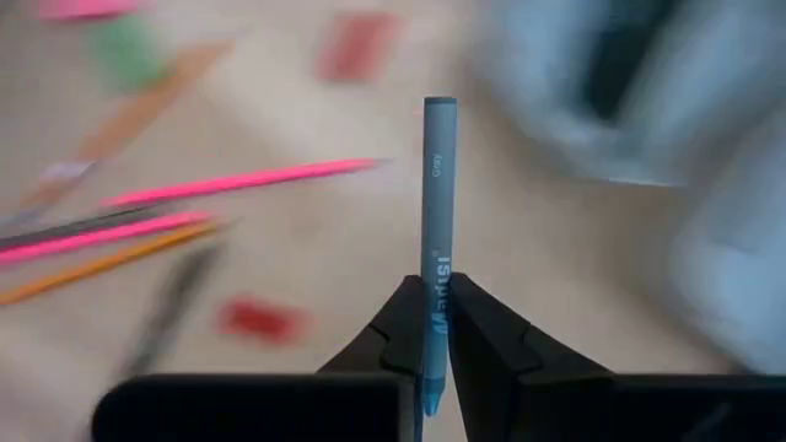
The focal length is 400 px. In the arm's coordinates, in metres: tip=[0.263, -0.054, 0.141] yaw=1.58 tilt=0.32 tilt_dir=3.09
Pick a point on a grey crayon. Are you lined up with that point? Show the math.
Grey crayon: at (437, 184)
Where the gripper would land: (405, 243)
Gap right in the picture ≈ 0.000 m
Gap up in the picture ≈ 0.028 m
Picture right, in the arm's axes = (cos(yaw), sin(yaw)) = (cos(1.58), sin(1.58)) = (-0.009, 1.000)
Picture up, in the arm's axes = (-sin(yaw), cos(yaw)) = (-1.000, -0.009)
Move = gap right × picture right + gap up × picture up = 0.000 × (-0.009, 1.000) + 0.028 × (-1.000, -0.009) = (-0.028, 0.000) m
Target = tip + move = (0.263, -0.054) + (-0.028, 0.000) = (0.235, -0.054) m
Length of the move = √((-0.028)² + 0.000²) = 0.028 m
Lined up (within 0.02 m)? 0.028 ≥ 0.02, so no
